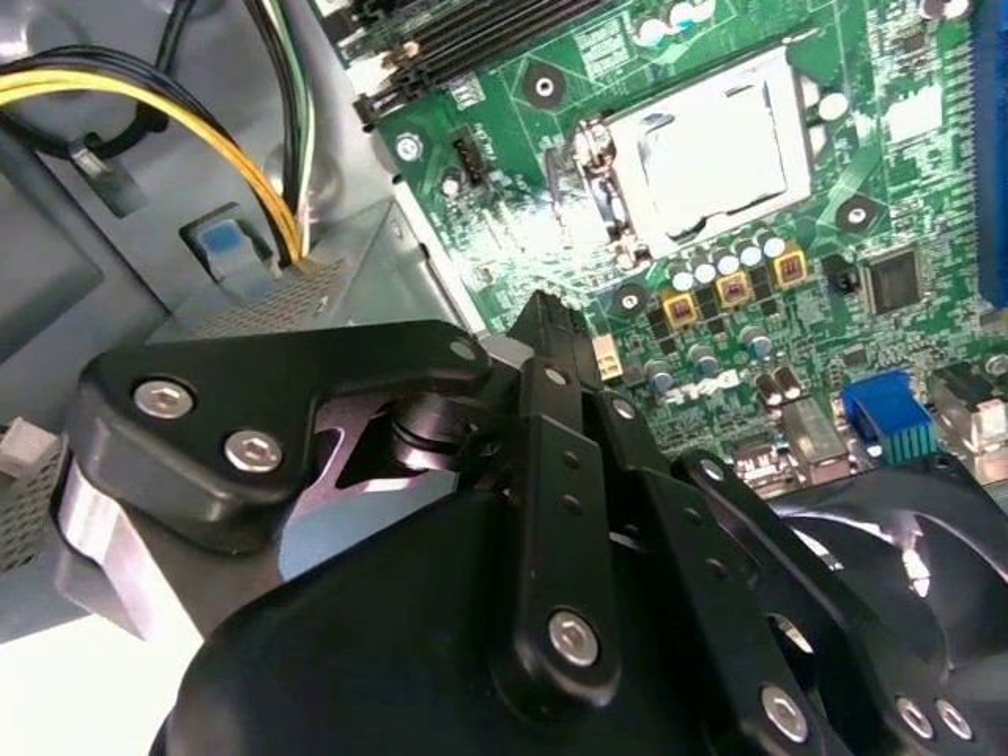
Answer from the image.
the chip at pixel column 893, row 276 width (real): 0.017 meters
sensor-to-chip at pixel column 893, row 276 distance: 0.206 meters
